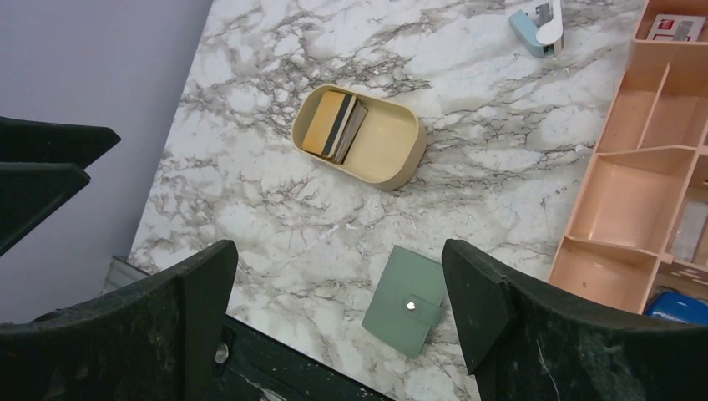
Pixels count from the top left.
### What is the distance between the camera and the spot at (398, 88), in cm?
49.0

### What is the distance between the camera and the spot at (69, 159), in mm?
265

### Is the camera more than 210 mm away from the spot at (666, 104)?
Yes.

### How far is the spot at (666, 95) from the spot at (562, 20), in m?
0.143

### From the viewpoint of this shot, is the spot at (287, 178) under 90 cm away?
Yes.

